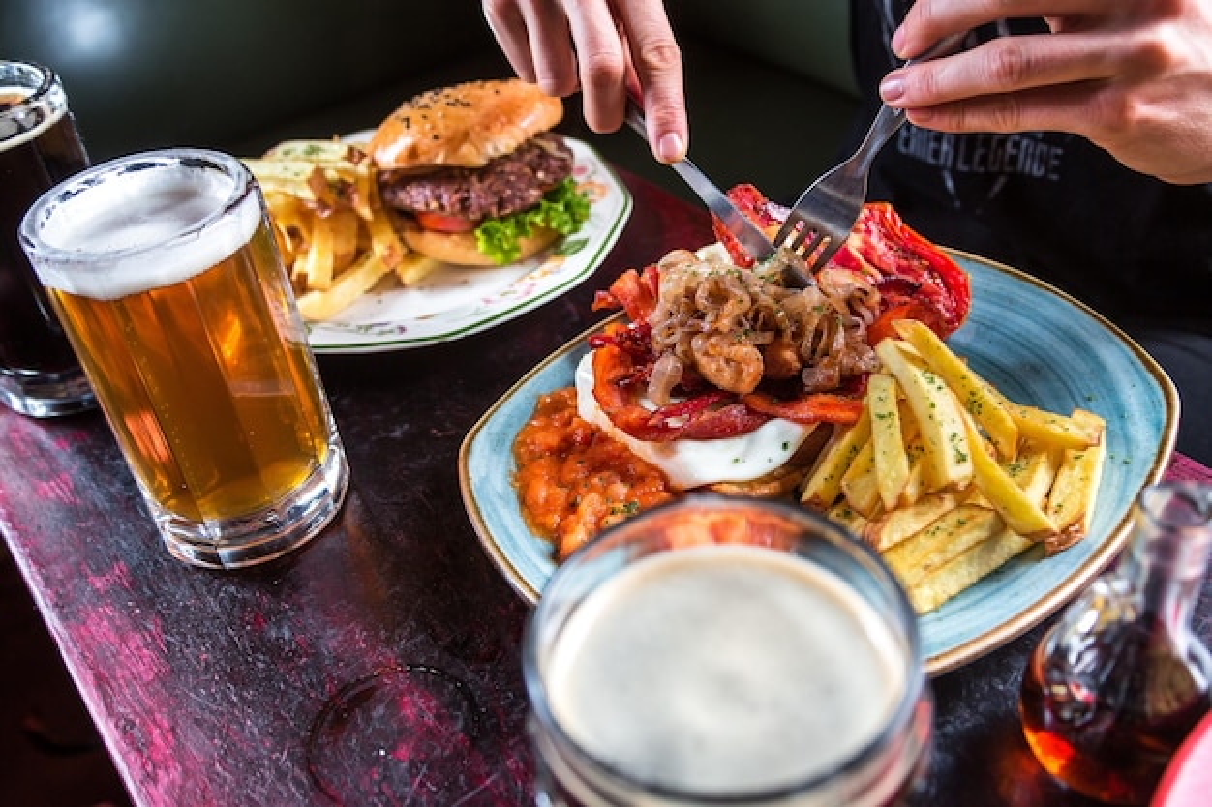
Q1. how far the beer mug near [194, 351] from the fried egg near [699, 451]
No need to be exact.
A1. 19 cm

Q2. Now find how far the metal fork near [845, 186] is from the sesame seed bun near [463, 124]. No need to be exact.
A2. 28 cm

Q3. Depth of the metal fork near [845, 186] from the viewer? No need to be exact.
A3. 65 cm

